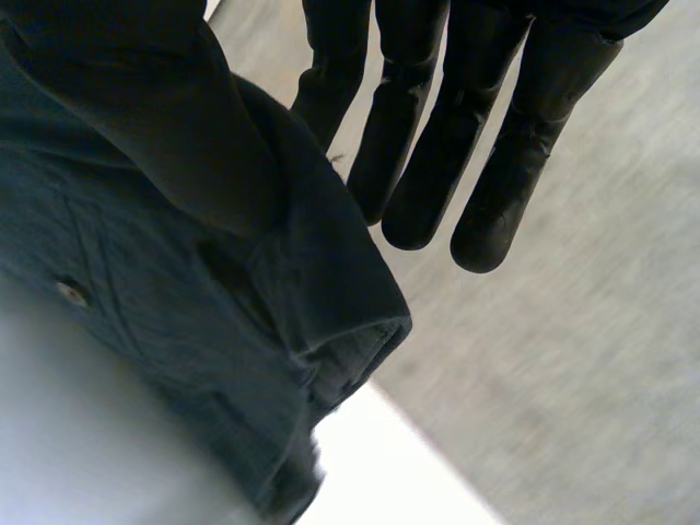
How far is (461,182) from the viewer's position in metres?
0.70

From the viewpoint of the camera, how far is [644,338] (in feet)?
1.97

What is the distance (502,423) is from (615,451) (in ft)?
0.51

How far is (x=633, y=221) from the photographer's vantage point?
0.60m

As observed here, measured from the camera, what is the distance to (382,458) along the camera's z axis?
0.60 metres

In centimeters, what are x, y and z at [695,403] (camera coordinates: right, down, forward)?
(47.2, 19.5, 57.7)

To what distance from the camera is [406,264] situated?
0.74m

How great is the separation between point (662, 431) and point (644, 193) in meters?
0.33

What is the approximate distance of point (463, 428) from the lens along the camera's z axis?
704 mm

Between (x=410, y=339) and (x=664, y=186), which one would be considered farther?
(x=410, y=339)

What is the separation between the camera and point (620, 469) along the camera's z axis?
0.61 metres

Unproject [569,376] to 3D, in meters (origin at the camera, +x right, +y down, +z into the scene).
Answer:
(0.334, 0.176, 0.640)

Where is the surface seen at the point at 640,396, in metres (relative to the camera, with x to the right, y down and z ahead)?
(0.416, 0.194, 0.603)

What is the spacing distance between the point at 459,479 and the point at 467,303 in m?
0.29

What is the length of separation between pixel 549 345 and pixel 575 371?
51 millimetres

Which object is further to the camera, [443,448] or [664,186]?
[443,448]

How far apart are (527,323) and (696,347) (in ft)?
0.70

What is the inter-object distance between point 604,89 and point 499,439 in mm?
552

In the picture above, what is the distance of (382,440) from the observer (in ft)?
2.11

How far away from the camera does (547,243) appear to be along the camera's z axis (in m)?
0.65
